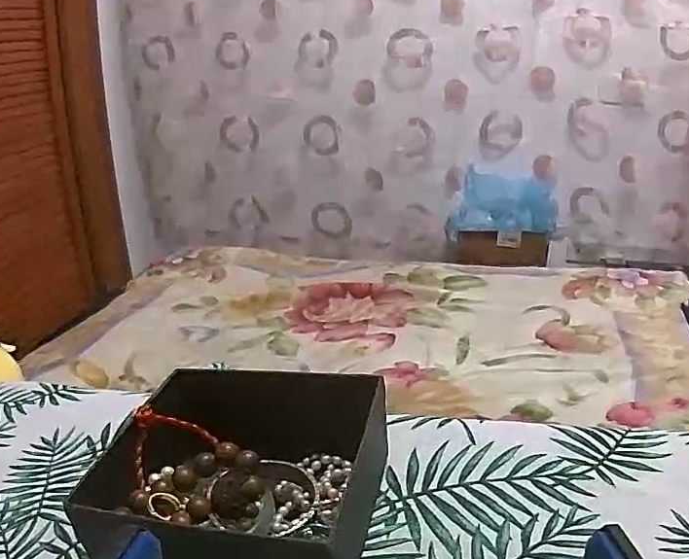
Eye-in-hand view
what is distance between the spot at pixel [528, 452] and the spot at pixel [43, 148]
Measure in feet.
The distance is about 4.2ft.
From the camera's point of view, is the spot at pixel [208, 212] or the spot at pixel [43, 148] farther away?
My answer is the spot at pixel [208, 212].
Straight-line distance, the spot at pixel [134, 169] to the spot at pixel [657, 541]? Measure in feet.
Somewhere around 7.9ft.
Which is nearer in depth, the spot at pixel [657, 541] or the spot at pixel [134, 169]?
Pretty sure it's the spot at pixel [657, 541].
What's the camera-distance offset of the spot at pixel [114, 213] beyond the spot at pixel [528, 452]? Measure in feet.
6.4ft behind.
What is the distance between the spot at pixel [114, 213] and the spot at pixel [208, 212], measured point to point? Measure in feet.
Somewhere around 1.3ft.
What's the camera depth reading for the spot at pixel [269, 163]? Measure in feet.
7.3ft, roughly.
